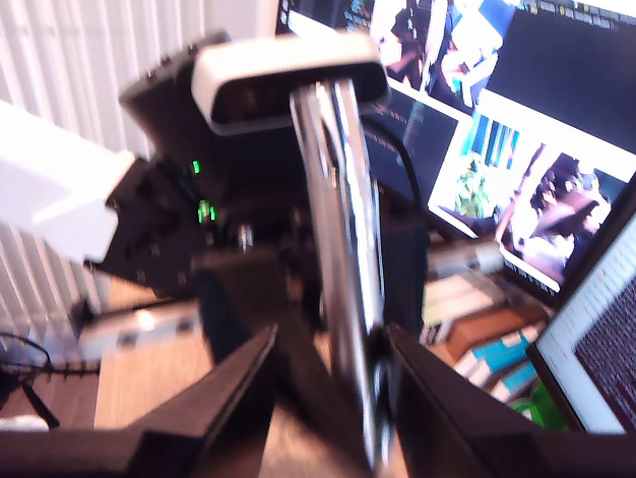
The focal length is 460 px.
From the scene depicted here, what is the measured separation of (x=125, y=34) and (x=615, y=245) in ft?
2.889

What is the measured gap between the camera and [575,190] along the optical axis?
53.3 cm

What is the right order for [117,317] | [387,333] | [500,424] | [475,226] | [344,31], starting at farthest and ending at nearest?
[344,31]
[475,226]
[117,317]
[387,333]
[500,424]

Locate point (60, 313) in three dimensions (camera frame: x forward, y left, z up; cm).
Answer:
(129.9, 71.4, -20.8)

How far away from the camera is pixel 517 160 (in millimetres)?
575

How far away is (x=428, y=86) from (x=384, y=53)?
0.092 meters

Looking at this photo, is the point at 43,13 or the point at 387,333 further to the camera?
the point at 43,13

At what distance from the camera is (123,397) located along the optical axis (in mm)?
565

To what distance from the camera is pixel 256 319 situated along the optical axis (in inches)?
6.00

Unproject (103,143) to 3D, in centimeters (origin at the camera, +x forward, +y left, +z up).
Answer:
(100.8, 46.3, 20.6)

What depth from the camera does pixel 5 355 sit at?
136.9cm

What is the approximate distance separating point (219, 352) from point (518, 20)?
1.739ft

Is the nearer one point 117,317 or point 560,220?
point 117,317

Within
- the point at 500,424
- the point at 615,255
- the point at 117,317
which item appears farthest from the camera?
the point at 615,255

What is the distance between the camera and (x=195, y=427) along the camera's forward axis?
3.12 inches

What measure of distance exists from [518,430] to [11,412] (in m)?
1.682

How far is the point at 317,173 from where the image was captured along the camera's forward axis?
0.392 ft

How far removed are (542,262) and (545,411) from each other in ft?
0.630

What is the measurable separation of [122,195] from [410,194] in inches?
20.94

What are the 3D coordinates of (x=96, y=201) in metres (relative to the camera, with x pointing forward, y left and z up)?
(0.249, 0.118, 0.020)

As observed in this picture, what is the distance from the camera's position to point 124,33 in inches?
34.82

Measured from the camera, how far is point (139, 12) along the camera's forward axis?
86.9 centimetres

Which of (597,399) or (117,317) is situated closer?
(117,317)
